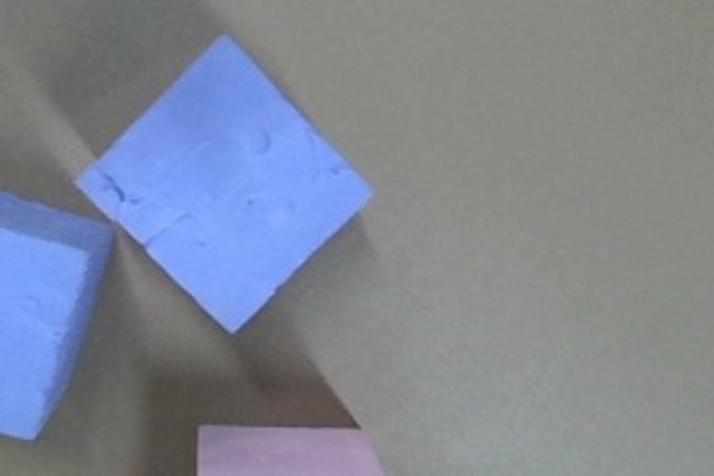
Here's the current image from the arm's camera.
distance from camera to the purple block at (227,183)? 10.5 inches.
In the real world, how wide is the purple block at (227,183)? 2.4 inches.
